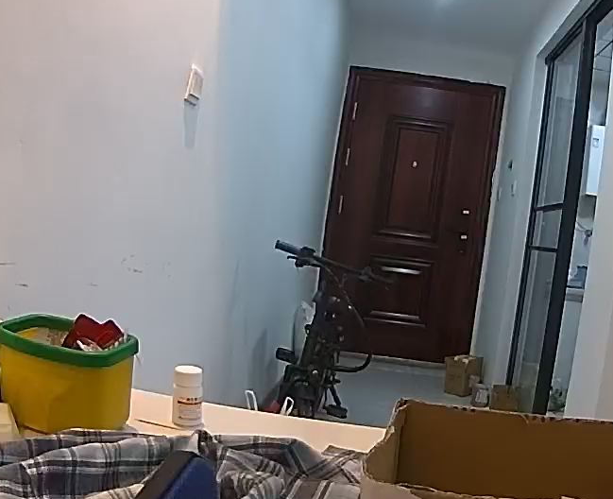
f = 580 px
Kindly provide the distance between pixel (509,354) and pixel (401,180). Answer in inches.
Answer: My estimate is 63.7 inches.
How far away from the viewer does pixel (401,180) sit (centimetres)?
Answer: Approximately 426.1 centimetres.
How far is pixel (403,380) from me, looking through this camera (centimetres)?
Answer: I'd say 372.4 centimetres.
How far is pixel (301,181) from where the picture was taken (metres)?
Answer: Looks like 3.219 metres.
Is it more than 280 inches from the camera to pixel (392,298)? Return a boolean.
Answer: False
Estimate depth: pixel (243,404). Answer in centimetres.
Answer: I'd say 242.1 centimetres.
